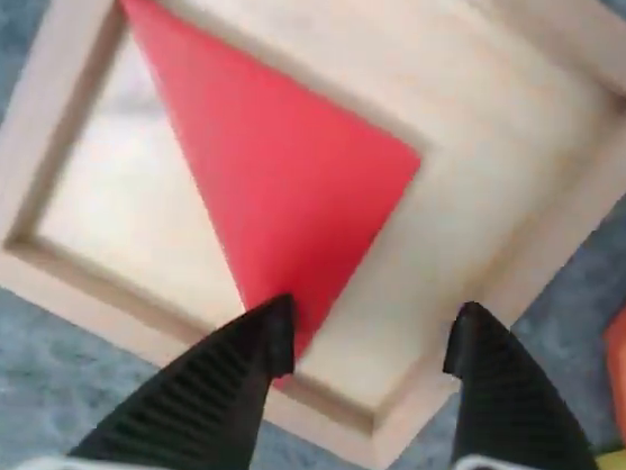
[request] Based on this photo, what's the distance between pixel (269, 263) and the red triangle located at (278, 187)?
[reply] 19 millimeters
[request] Is pixel (35, 30) nearer than 45 millimeters to the camera or not?
[reply] nope
[request] Need the farther of pixel (164, 314) and pixel (191, 8) from the camera.
[reply] pixel (164, 314)
